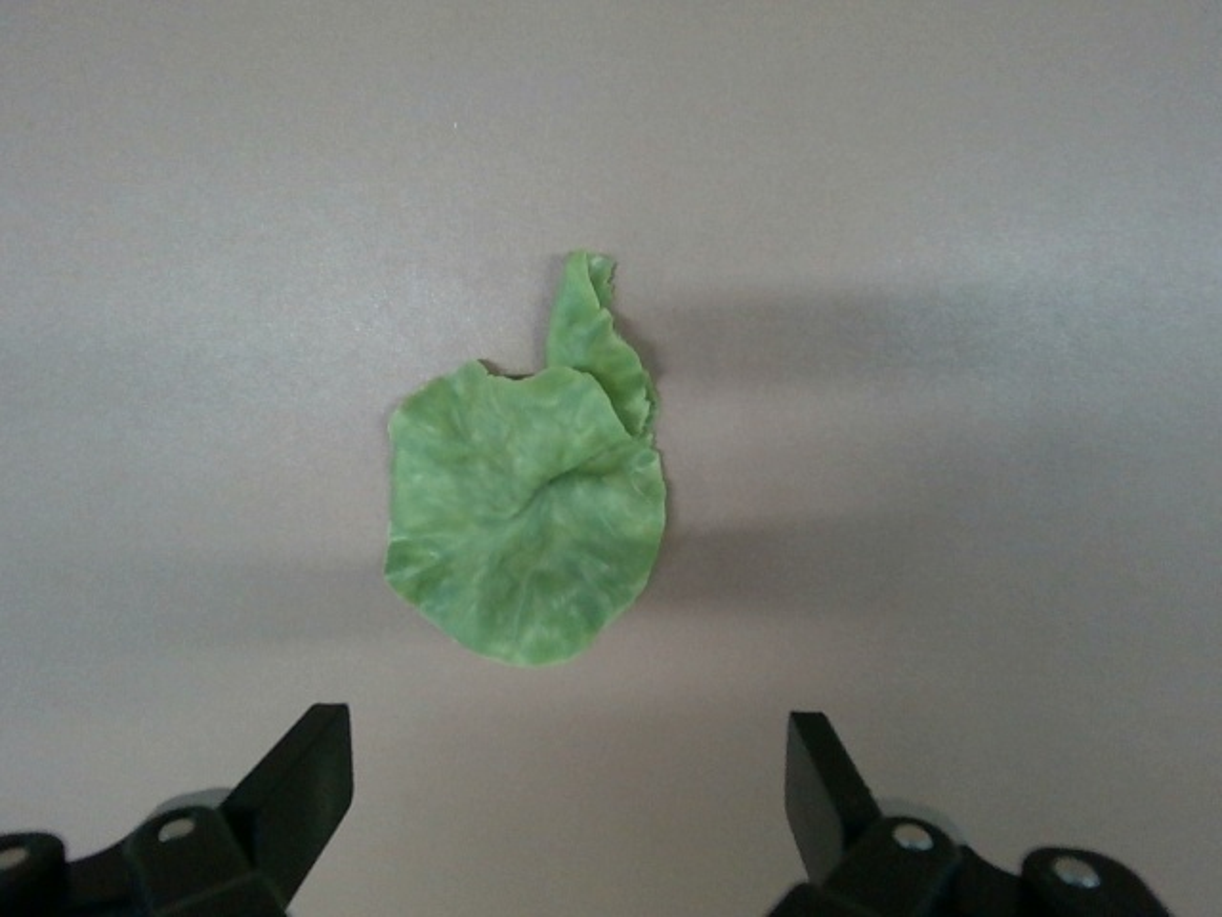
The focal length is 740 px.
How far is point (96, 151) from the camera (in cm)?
25.4
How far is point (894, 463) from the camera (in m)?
0.276
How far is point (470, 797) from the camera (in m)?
0.299
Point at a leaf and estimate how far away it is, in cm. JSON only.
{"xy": [531, 528], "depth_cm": 27.5}
